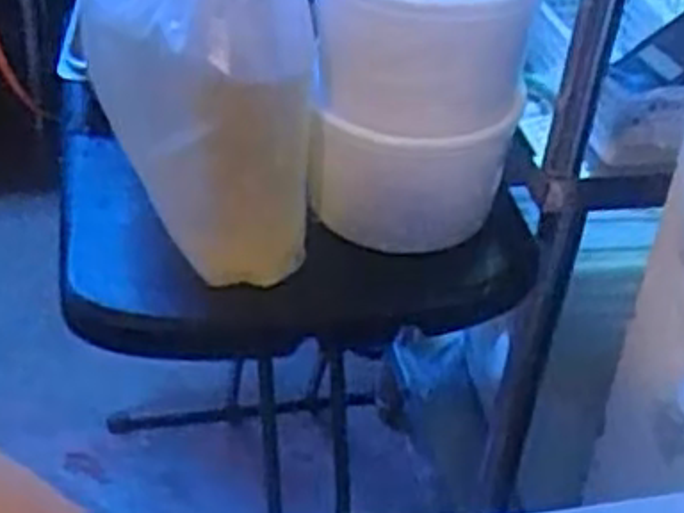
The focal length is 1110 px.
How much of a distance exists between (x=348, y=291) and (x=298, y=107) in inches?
7.02

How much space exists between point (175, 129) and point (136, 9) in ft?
0.361

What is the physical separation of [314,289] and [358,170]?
11.1 cm

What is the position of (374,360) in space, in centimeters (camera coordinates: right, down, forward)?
(5.1, 15.5, 166.9)

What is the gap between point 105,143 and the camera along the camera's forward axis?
3.567 feet

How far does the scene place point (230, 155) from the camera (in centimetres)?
93.0

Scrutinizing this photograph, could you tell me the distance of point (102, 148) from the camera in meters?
1.093

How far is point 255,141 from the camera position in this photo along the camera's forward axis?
36.00 inches

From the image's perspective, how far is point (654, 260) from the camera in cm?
94.2

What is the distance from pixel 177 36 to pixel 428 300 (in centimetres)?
31.1

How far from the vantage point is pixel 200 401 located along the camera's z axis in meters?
1.741

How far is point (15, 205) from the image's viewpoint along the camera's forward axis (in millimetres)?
1973

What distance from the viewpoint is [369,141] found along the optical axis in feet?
3.050

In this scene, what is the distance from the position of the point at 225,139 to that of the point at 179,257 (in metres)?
0.147

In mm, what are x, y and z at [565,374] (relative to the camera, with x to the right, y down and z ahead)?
(282, 148, 1387)

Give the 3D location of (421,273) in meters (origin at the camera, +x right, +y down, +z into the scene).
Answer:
(0.073, 0.015, 1.005)

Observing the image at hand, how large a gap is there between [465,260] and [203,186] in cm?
24.4

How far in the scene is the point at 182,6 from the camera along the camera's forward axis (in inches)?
33.13
